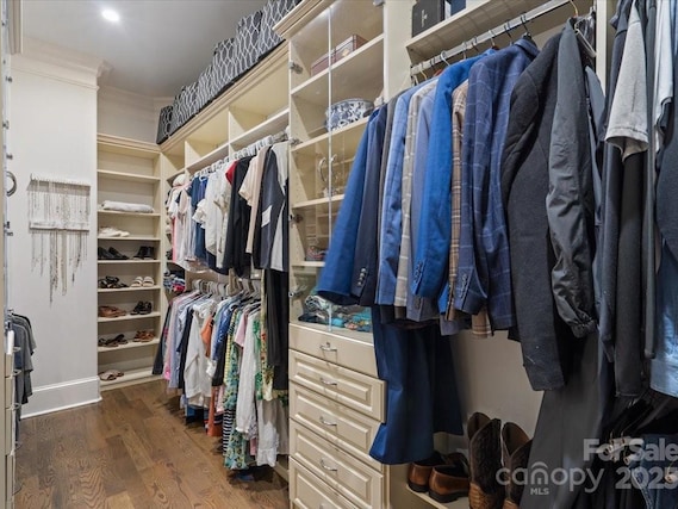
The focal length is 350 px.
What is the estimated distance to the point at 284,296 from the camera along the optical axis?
1.82m

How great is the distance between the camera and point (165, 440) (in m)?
2.37

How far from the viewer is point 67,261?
2.95m

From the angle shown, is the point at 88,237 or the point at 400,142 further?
the point at 88,237

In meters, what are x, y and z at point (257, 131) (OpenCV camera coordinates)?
(-0.53, -0.80, 2.27)

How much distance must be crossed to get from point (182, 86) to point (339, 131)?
288 cm

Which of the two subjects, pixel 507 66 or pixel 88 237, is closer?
pixel 507 66

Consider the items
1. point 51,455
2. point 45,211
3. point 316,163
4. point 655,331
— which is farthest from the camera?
point 45,211

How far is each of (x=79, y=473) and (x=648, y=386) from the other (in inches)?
105

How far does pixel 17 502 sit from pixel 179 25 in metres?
3.08

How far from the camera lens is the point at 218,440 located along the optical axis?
7.87ft

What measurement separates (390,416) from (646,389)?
665 mm

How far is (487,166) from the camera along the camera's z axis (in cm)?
88

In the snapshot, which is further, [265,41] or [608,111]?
[265,41]

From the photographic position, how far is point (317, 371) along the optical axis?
4.91 ft

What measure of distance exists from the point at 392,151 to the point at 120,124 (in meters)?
3.75

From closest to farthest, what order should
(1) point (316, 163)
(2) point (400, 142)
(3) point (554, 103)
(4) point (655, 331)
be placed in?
(4) point (655, 331) → (3) point (554, 103) → (2) point (400, 142) → (1) point (316, 163)

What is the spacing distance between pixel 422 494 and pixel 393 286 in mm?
762

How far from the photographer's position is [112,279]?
135 inches

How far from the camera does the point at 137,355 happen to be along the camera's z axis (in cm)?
368

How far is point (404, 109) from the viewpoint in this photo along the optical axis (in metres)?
1.10

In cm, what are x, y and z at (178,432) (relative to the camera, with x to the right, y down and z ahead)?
(-117, 128, 250)

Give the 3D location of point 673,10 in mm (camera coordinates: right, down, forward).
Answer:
(598, -438, 655)
